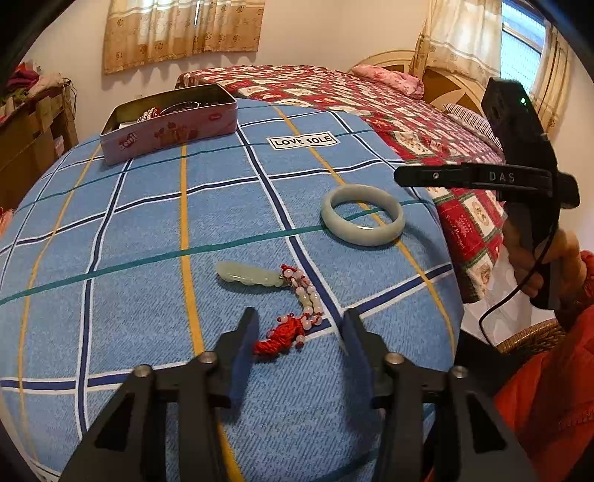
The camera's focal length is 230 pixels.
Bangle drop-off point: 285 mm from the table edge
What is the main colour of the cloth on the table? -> The cloth on the table is mainly blue.
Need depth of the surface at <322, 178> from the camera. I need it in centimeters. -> roughly 23.1 centimeters
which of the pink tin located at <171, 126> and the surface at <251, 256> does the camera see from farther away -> the pink tin located at <171, 126>
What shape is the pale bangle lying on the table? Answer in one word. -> Round
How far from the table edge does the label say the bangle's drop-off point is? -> The label says it is 285 mm from the table edge.
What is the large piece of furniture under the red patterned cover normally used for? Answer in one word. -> Sleeping
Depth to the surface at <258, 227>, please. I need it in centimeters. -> roughly 17.2 centimeters
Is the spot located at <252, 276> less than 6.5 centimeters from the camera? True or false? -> false
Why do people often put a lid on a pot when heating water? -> A lid keeps the heat in, so the water boils sooner.
